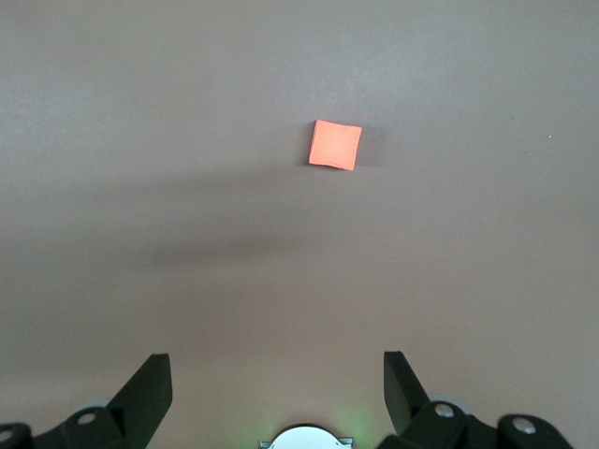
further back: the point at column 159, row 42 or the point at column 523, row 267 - the point at column 523, row 267
